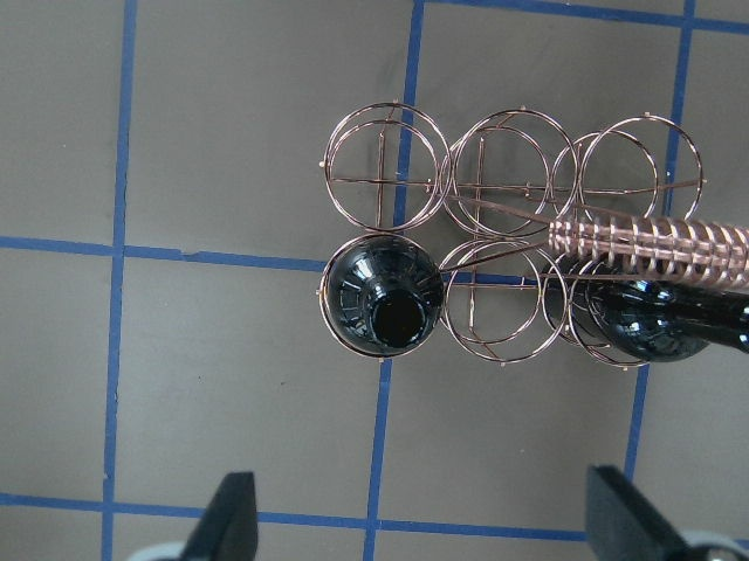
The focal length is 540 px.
depth to the bottle @ (383, 289)	238 mm
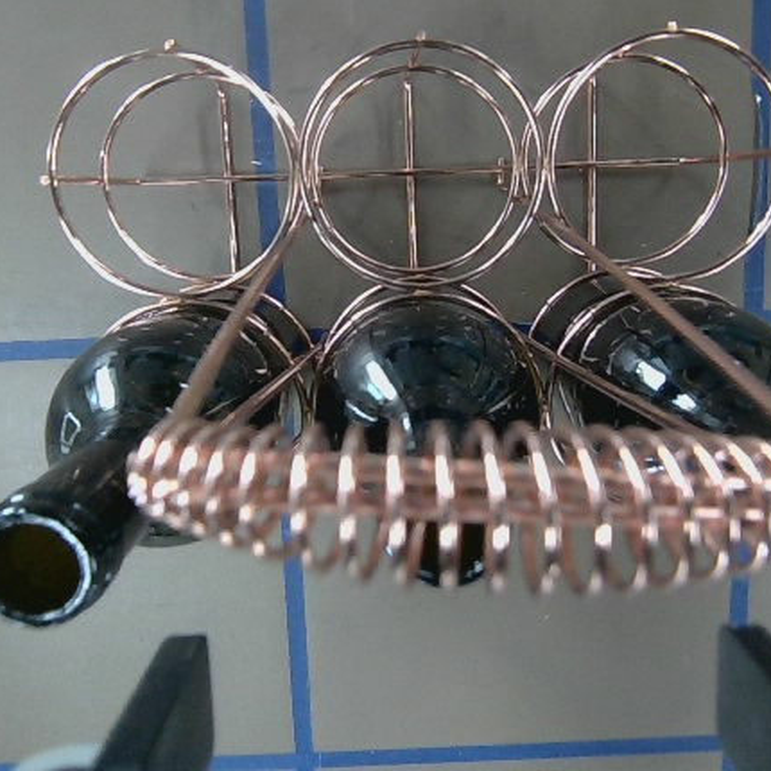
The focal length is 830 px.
depth to the coiled handle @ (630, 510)	91 mm
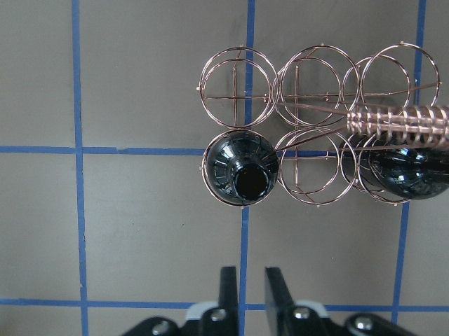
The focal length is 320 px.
depth to the bottle @ (243, 181)	218 mm
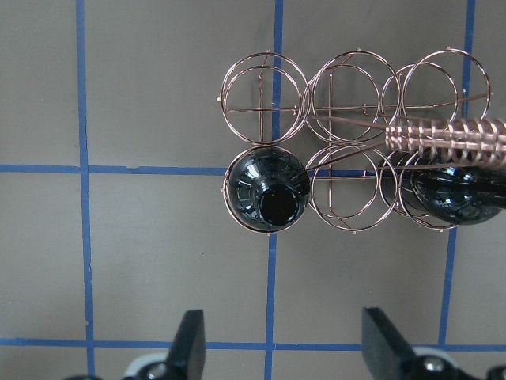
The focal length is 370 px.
depth to the bottle @ (262, 205)	218 mm
